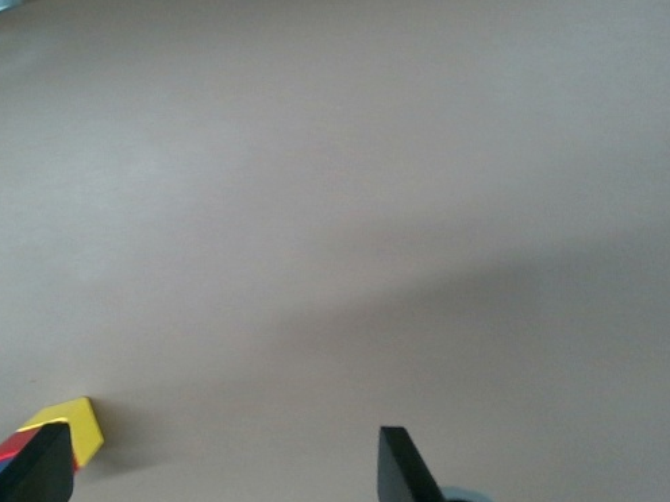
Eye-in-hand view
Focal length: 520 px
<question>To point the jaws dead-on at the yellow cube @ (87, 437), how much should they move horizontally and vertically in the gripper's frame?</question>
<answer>left 6.0 inches; down 6.0 inches</answer>
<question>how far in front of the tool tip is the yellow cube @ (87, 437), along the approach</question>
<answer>12.1 inches</answer>
